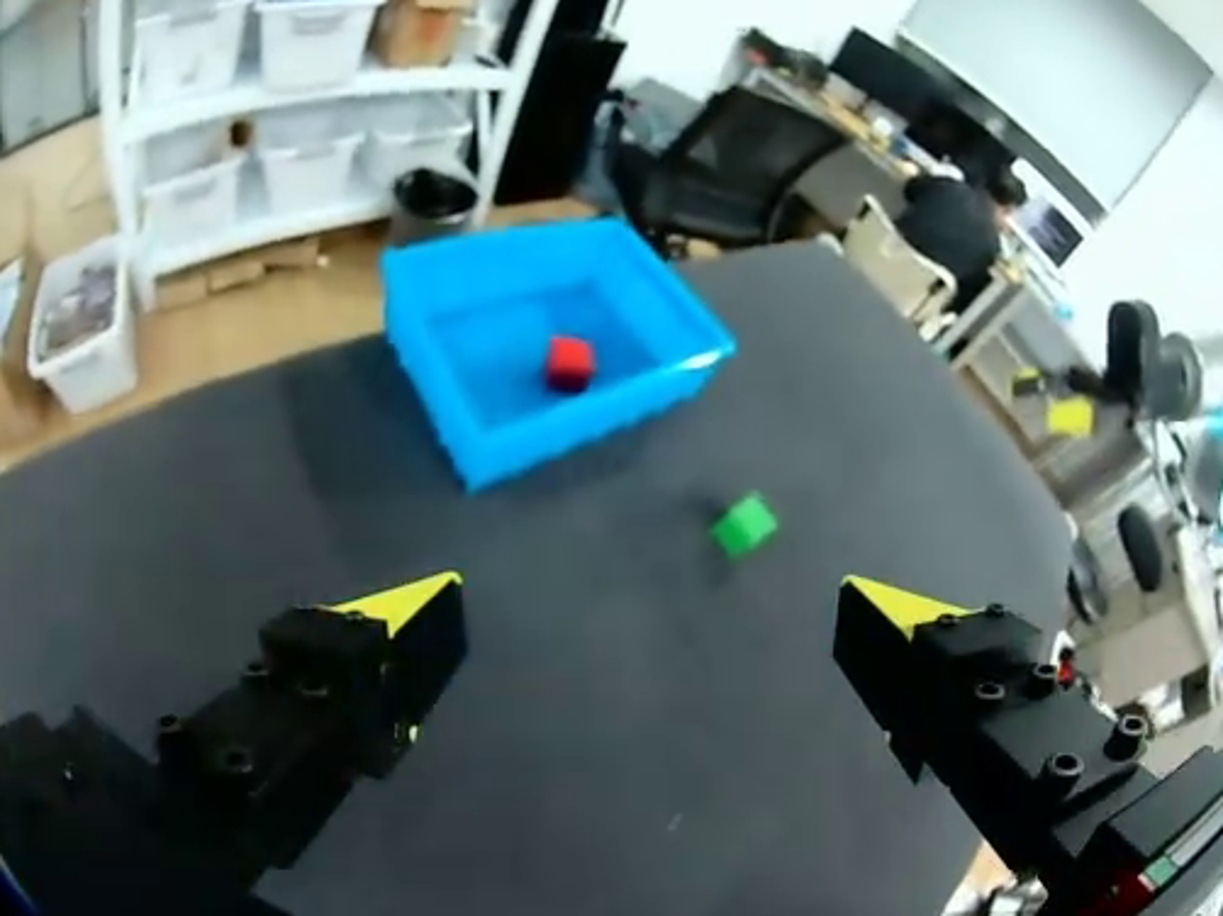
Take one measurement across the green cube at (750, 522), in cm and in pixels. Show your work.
True size ≈ 4.9 cm
Edge pixels: (719, 549), (769, 506)
Apparent size = √((769 − 719)² + (549 − 506)²) = 66 px
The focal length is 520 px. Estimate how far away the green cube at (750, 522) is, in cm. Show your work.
Depth = focal length × true size / apparent size = 520 × 4.9 / 66 = 38.6 cm
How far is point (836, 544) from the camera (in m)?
0.416
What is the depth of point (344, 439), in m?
0.295
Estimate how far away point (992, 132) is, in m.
2.312
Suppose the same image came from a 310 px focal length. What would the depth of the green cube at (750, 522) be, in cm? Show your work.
Depth = focal length × true size / apparent size = 310 × 4.9 / 66 = 23.0 cm
